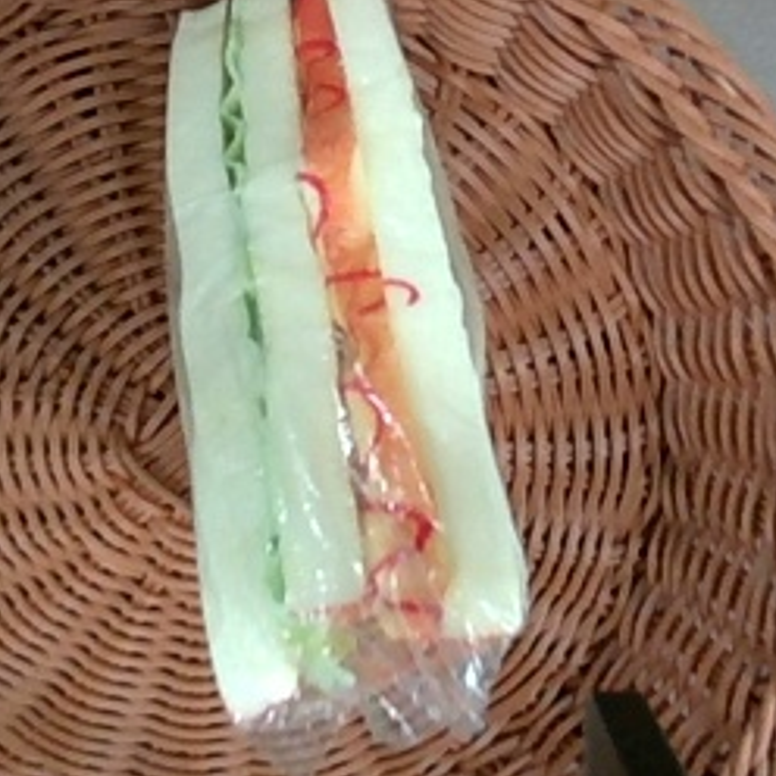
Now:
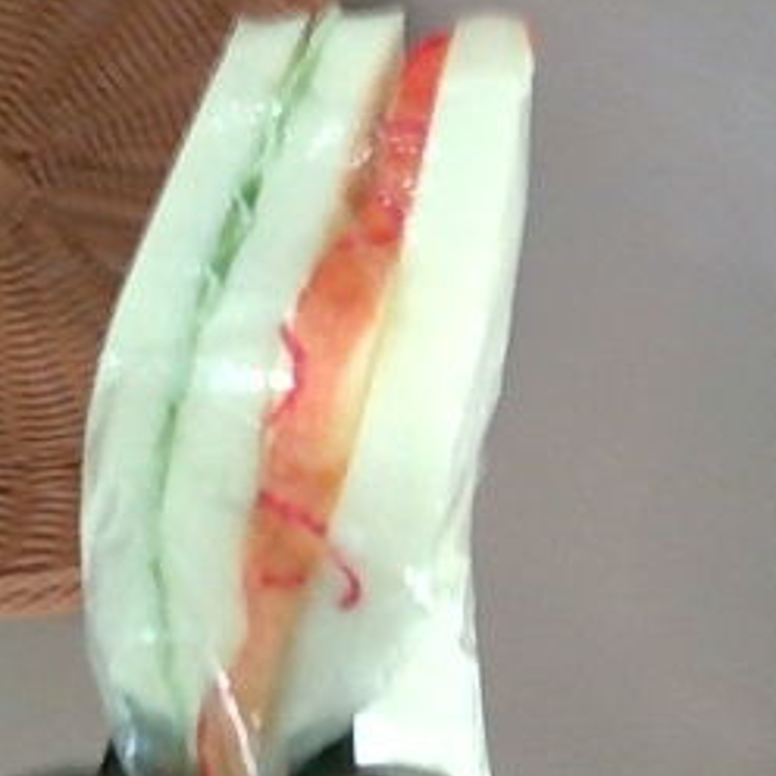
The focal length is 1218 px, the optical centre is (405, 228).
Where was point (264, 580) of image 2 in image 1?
moved
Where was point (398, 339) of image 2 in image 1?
moved
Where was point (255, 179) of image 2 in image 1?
moved
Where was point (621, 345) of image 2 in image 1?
out of view
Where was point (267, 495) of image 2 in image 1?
moved
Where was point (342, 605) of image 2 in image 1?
moved
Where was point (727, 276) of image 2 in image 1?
out of view
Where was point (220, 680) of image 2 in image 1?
moved
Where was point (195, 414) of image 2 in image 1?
moved
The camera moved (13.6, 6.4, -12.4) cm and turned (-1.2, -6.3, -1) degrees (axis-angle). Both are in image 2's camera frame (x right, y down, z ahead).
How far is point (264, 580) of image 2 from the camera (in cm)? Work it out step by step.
Match in image 1: it moved, so can't triangulate
Depth ≈ 13.9 cm
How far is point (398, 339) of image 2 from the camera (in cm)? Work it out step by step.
Match in image 1: it moved, so can't triangulate
Depth ≈ 15.5 cm
